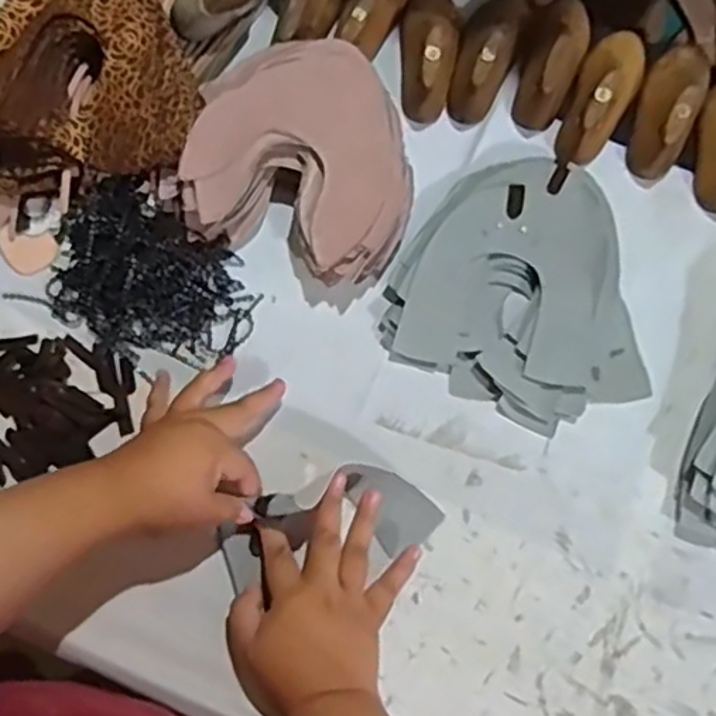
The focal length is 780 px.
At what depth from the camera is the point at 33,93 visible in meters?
0.61

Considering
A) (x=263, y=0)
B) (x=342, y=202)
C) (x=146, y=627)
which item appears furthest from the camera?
(x=263, y=0)

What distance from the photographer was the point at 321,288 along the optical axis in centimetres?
67.1

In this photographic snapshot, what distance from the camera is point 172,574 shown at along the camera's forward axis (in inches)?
23.05

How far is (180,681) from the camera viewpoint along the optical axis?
1.873ft

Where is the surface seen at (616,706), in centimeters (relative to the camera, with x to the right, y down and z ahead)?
(18.2, 25.5, 60.4)

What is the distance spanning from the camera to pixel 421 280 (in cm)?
66.5

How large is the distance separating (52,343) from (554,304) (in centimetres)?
41.3

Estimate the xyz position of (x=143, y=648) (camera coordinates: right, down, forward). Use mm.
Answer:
(-163, 218, 567)

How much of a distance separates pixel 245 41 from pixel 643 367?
1.514ft

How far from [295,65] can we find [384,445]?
326 mm

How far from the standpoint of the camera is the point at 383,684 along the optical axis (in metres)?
0.58

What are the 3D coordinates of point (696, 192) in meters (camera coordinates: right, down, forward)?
(0.289, -0.145, 0.742)

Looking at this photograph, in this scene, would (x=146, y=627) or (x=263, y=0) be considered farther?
(x=263, y=0)

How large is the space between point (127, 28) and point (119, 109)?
0.227 feet

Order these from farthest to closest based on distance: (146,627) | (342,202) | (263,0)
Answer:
(263,0)
(342,202)
(146,627)

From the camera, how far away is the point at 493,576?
0.62 meters

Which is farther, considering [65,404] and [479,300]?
[479,300]

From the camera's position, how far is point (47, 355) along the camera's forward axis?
0.61m

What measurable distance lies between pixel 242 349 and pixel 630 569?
34.7 cm

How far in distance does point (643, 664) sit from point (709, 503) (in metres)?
0.13

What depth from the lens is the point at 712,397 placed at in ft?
2.22
